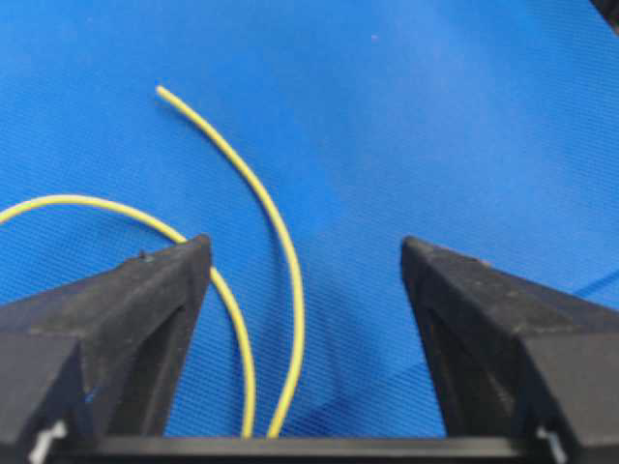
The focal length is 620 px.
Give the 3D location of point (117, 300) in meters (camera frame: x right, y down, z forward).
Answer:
(-0.029, 0.011, 0.097)

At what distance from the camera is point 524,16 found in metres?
0.23

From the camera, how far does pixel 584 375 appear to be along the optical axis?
74mm

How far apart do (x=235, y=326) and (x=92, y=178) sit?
65 mm

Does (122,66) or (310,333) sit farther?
(122,66)

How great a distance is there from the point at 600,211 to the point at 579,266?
0.073ft

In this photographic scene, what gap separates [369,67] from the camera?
22.0 cm

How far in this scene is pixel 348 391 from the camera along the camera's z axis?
6.82 inches

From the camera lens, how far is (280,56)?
0.22 meters

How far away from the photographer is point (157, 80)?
208 mm

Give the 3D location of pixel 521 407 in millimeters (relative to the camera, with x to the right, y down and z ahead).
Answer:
(30, 24, 82)

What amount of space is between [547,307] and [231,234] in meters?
0.11

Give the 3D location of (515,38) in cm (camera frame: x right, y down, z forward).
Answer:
(8.1, -7.1, 22.9)

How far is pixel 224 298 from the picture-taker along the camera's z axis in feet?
0.59

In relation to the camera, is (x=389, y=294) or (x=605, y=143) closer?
(x=389, y=294)

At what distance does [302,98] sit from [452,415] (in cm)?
12.2

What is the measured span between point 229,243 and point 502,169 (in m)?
0.09

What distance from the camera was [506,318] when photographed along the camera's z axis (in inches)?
3.57

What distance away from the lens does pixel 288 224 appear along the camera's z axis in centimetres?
19.2

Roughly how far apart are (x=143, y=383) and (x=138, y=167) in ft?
0.28
